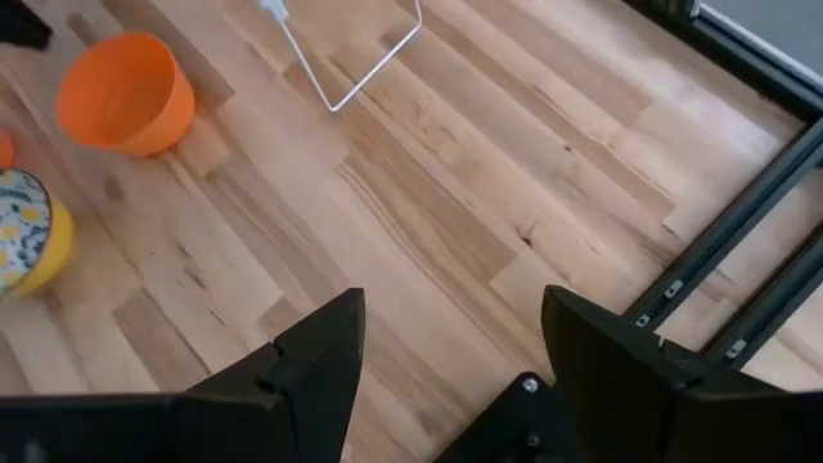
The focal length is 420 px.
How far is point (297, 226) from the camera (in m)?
0.372
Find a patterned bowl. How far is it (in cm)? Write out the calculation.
Pixel: (35, 219)
Edge pixels: (36, 179), (36, 288)
Apparent size = 288 - 179 = 109 px
Actual size ≈ 9.5 cm
Distance = focal length * actual size / apparent size = 420 * 9.5 / 109 = 36.6 cm
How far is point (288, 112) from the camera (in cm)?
40.2
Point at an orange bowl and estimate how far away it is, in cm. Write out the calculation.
Pixel: (126, 95)
Edge pixels: (93, 47), (152, 153)
Apparent size = sqrt((152 - 93)^2 + (153 - 47)^2) = 121 px
Actual size ≈ 12.0 cm
Distance = focal length * actual size / apparent size = 420 * 12.0 / 121 = 41.7 cm
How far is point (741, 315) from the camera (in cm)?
30.3
